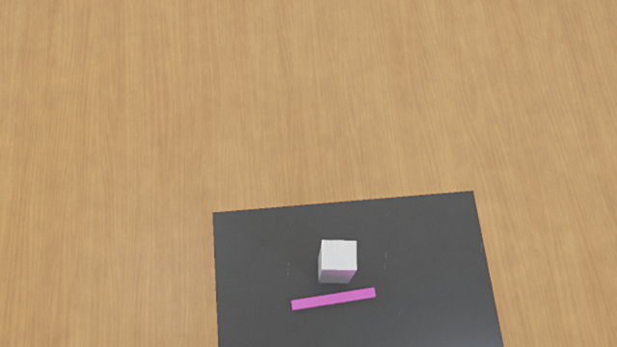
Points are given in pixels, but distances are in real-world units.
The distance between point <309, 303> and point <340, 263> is 15 centimetres.
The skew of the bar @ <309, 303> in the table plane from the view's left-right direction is 9 degrees.
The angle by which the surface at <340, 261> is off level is 0 degrees.
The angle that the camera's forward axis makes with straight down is 19 degrees.
